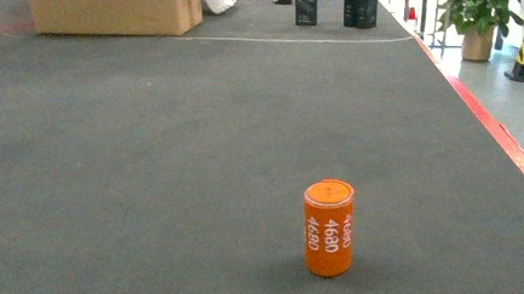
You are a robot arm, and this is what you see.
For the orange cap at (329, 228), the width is 4.3 cm.
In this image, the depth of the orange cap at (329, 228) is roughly 43.0 cm.
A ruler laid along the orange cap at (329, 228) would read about 9.2 cm.
